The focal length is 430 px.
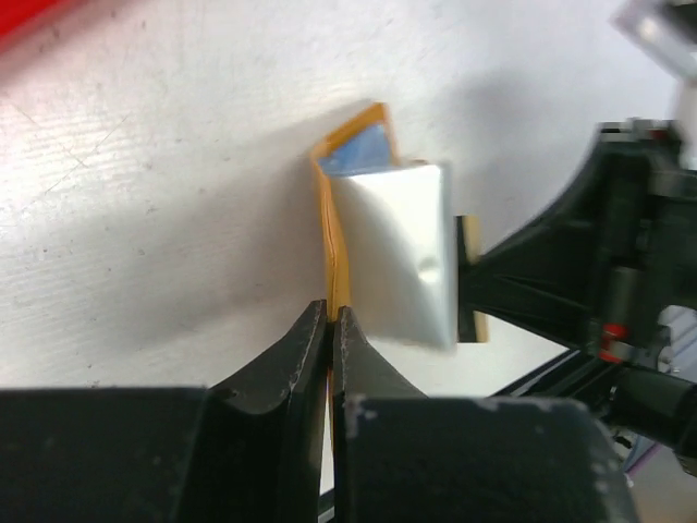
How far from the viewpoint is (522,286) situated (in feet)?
0.723

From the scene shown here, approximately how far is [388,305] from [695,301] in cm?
12.9

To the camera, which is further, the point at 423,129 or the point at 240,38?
the point at 423,129

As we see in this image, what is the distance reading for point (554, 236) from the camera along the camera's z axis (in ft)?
0.656

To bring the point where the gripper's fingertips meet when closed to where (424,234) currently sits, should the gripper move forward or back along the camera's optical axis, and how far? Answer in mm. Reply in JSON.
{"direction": "forward", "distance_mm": 34}

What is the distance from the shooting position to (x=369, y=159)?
235mm

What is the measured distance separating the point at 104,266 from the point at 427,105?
20.1 cm

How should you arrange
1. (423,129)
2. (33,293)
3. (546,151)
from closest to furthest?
(33,293) < (423,129) < (546,151)

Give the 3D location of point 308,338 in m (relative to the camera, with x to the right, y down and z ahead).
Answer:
(-0.010, 0.018, 0.109)

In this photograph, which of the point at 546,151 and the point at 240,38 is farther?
the point at 546,151

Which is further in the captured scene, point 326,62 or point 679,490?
point 679,490

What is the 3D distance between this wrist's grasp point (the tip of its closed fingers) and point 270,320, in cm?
9.0

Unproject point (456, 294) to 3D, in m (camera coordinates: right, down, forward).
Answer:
(0.063, 0.016, 0.245)

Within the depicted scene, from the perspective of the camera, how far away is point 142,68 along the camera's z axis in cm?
18.5

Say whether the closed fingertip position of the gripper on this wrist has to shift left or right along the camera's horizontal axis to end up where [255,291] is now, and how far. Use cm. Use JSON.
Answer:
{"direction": "left", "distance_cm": 4.3}

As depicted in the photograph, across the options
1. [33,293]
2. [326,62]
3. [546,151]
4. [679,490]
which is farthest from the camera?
[679,490]

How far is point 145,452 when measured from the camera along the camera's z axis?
31 millimetres

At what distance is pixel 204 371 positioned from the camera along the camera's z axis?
0.217 metres

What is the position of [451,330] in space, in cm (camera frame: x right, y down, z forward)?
(5.1, 3.1, 20.7)

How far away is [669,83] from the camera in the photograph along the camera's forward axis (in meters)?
0.397

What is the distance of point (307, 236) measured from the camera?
23.5 cm

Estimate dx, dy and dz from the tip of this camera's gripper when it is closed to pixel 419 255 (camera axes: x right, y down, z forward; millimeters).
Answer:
(37, -22, 38)

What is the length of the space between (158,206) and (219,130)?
0.046m

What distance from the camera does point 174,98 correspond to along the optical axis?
0.634ft

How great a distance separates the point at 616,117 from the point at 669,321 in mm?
245

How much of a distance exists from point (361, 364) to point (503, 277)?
15.7 cm

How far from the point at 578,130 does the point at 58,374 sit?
38.2 cm
